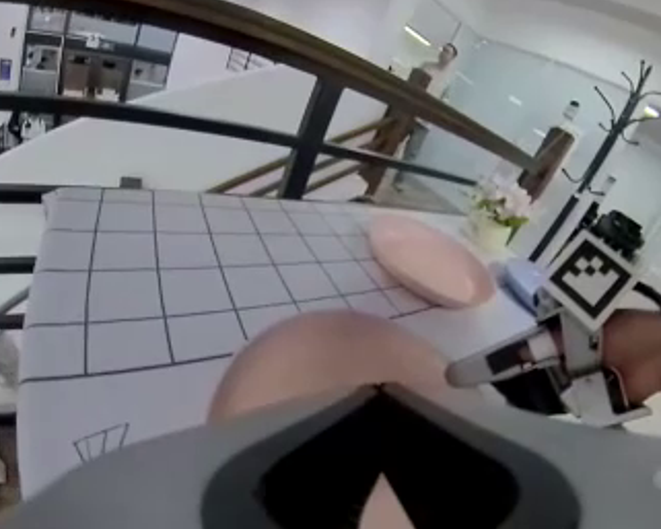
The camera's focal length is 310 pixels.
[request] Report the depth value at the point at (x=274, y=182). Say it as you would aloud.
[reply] Two hundred thirty-seven centimetres.
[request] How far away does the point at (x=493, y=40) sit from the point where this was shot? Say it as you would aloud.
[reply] Three hundred eighteen centimetres.
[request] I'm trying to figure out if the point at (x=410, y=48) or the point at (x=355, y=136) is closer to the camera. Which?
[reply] The point at (x=355, y=136).
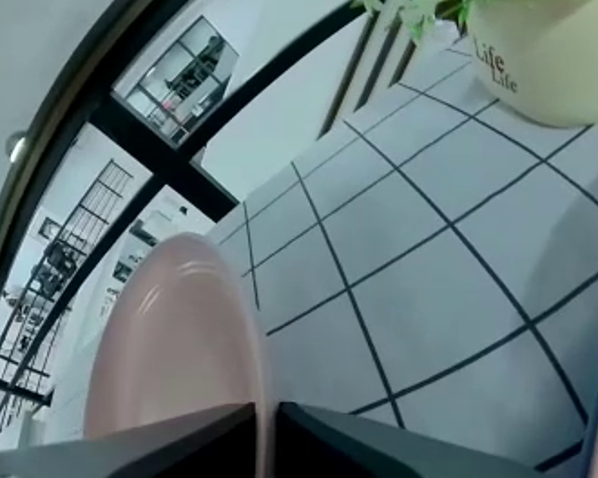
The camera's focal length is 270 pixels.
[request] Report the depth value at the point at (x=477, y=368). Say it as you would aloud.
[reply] Ten centimetres.
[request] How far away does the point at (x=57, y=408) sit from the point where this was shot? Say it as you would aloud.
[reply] Thirty-six centimetres.
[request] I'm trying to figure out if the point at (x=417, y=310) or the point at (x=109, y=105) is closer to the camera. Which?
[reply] The point at (x=417, y=310).
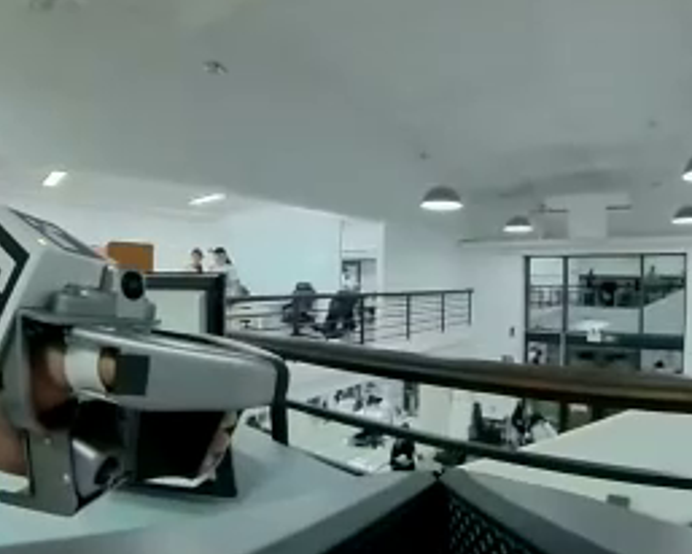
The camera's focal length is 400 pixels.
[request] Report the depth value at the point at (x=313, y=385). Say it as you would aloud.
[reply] Five hundred two centimetres.
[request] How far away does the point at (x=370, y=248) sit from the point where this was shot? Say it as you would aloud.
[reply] Six hundred ninety-four centimetres.
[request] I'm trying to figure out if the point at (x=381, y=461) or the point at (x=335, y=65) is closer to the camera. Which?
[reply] The point at (x=335, y=65).
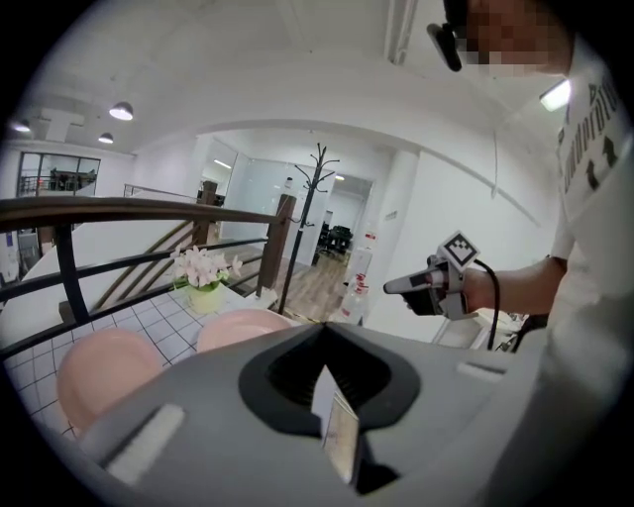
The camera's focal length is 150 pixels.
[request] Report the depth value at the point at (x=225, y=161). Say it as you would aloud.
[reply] Three hundred nine centimetres.
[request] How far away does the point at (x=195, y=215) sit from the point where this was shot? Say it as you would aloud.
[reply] Fifty-eight centimetres.
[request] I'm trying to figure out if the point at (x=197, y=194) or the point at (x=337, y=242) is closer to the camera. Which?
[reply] The point at (x=197, y=194).
